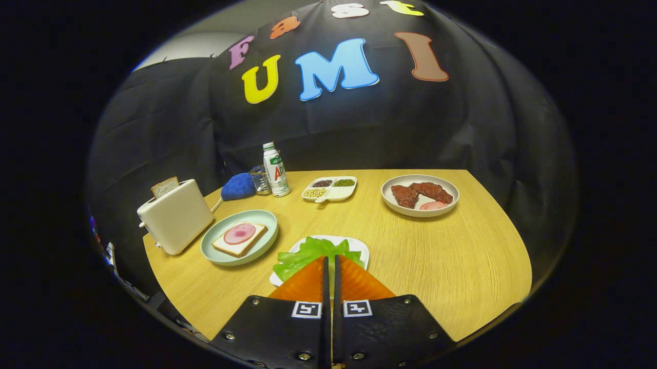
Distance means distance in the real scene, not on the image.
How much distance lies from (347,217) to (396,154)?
0.39 m

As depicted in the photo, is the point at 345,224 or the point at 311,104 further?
the point at 311,104

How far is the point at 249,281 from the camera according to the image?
221 mm

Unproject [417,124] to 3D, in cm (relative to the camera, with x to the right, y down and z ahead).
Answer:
(31.0, -28.8, 52.8)

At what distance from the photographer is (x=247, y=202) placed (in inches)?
21.52

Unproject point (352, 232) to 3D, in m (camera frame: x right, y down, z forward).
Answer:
(0.038, 0.097, 0.330)

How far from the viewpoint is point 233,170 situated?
3.375 ft

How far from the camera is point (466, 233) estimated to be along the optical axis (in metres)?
0.25

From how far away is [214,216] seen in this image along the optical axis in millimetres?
457

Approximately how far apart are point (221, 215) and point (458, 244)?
645mm

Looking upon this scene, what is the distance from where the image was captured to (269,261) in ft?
0.88

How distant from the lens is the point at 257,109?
738mm

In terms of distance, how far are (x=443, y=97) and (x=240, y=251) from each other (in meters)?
0.81

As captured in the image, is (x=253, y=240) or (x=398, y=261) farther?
(x=253, y=240)

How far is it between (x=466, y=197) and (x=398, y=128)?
0.38 meters

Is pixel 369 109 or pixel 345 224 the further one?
pixel 369 109

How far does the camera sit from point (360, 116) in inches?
22.90
